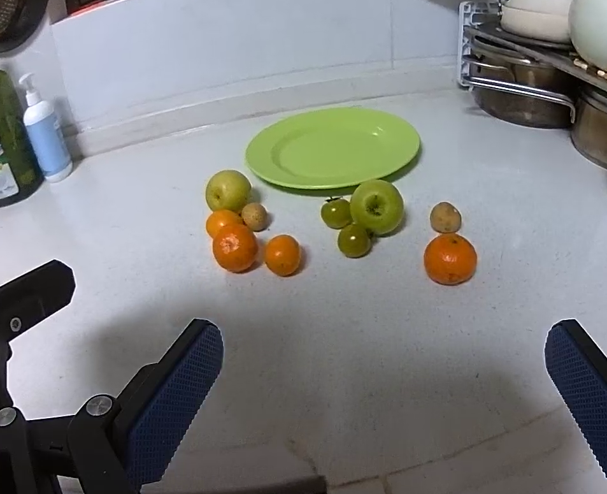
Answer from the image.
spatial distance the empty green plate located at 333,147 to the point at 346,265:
217mm.
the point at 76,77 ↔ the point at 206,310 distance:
521mm.
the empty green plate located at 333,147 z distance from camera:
499mm.
